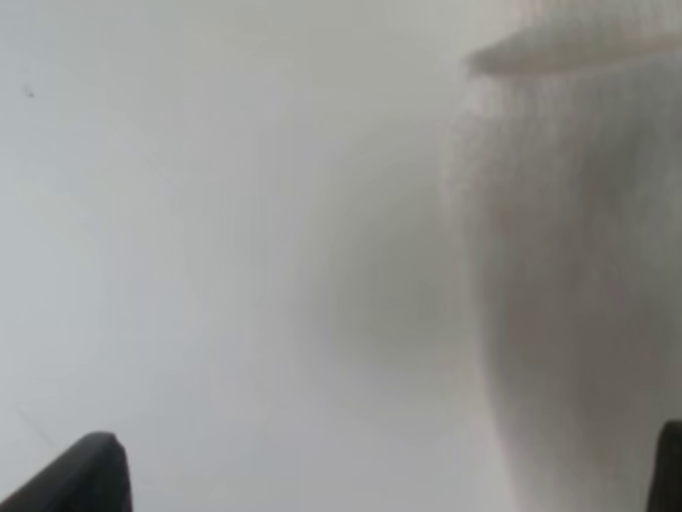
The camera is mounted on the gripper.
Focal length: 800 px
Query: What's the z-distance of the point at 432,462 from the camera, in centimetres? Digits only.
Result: 16.6
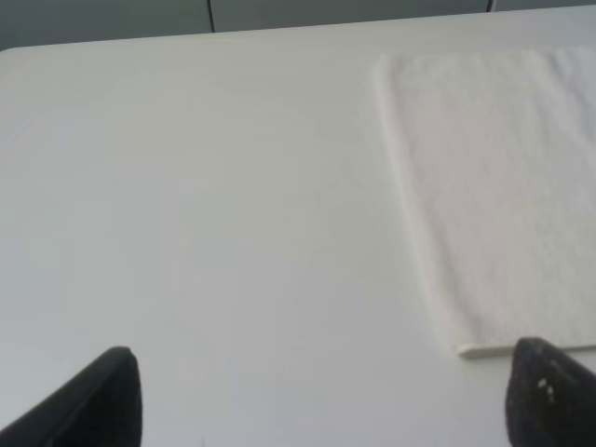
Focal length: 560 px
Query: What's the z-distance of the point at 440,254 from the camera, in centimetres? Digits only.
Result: 45.9
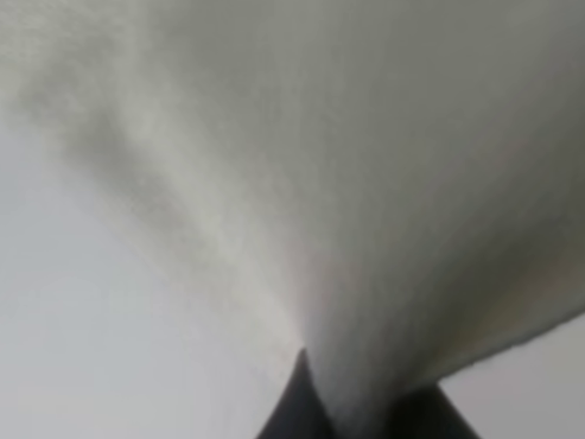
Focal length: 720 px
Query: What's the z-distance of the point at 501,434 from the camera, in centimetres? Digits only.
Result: 24.0
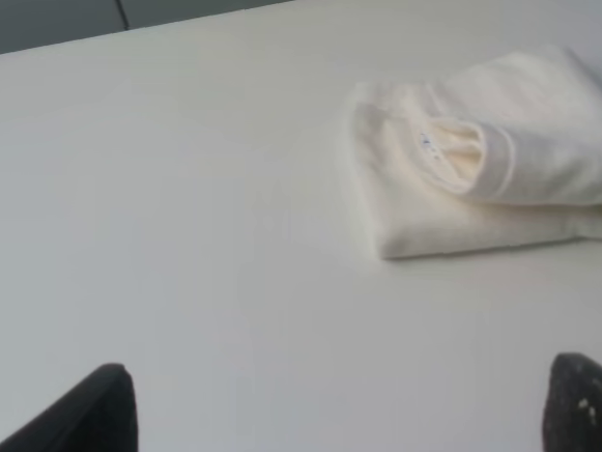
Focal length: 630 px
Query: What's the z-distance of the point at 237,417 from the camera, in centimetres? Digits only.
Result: 39.3
